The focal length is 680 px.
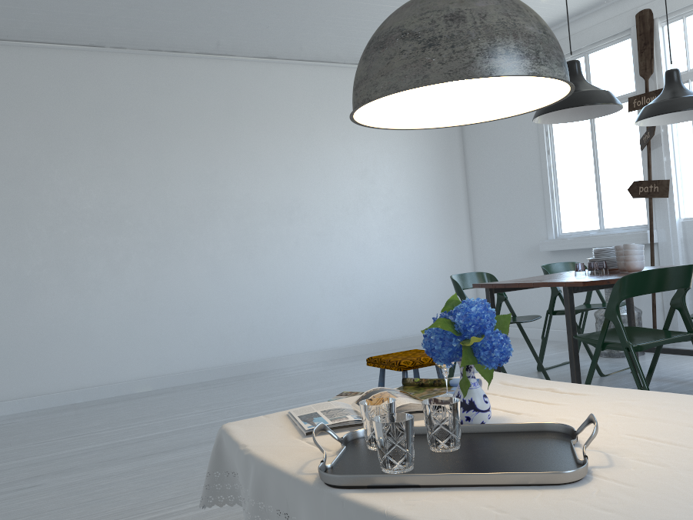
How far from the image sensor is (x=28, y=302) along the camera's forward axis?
673cm

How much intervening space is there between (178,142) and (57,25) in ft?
5.55

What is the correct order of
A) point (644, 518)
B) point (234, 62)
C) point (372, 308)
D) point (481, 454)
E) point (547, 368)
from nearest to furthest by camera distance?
point (644, 518), point (481, 454), point (547, 368), point (234, 62), point (372, 308)

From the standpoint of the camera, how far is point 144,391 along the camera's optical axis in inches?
284

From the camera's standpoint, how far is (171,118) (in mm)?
7519

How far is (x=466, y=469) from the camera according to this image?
149cm

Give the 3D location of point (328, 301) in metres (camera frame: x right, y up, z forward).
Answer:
(-0.22, -0.51, 8.37)

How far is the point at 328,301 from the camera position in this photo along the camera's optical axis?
27.5 feet

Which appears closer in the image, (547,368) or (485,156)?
(547,368)

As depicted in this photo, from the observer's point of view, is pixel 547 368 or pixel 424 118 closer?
pixel 424 118

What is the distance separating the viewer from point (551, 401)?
2.10m

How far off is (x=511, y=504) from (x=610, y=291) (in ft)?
19.8

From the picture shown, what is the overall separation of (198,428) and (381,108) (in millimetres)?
3853

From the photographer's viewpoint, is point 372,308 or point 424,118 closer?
point 424,118

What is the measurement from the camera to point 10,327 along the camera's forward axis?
6.64m

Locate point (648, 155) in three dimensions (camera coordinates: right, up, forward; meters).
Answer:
(3.00, 1.04, 6.81)

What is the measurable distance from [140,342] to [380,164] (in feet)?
12.3

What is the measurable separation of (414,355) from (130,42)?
4.82 meters

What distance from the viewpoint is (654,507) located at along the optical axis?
1220 millimetres

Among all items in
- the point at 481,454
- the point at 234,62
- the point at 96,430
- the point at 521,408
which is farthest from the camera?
the point at 234,62

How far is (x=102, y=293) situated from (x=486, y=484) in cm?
636

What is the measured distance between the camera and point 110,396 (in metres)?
7.05

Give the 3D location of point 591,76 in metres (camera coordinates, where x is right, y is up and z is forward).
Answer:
(2.72, 2.04, 7.62)
